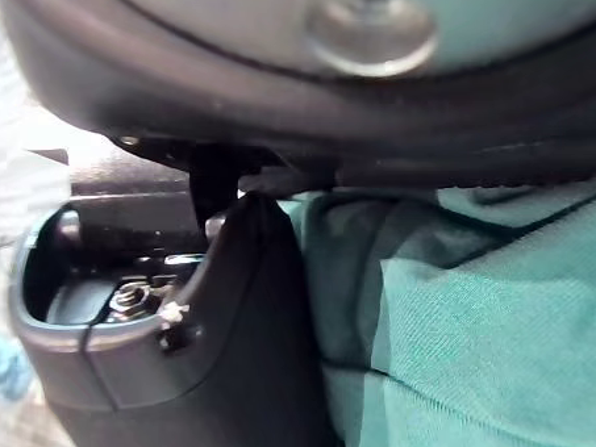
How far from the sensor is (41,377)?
0.057 meters

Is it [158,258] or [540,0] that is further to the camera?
[158,258]

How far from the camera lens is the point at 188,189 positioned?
0.212ft

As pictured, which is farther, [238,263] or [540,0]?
[238,263]

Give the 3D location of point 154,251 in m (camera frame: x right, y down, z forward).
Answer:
(-0.023, 0.005, 0.069)

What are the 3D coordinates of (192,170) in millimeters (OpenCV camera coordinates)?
(-16, -8, 65)

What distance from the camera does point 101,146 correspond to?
2.67 inches

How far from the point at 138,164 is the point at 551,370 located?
7.4cm

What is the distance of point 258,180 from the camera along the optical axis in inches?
3.11

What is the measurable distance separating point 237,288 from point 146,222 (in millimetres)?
19

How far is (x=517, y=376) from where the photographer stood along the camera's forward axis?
0.060 metres

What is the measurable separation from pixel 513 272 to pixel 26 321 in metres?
0.072

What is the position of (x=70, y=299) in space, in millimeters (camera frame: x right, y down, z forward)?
(-35, 12, 66)

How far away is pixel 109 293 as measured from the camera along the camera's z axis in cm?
6.5

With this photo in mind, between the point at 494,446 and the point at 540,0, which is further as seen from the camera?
the point at 494,446

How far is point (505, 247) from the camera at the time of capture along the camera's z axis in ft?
0.208

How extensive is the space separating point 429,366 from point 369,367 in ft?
0.041

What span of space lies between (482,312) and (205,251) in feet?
0.156

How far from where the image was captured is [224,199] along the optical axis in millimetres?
71

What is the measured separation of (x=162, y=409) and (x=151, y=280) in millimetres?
20

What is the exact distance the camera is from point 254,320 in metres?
0.064
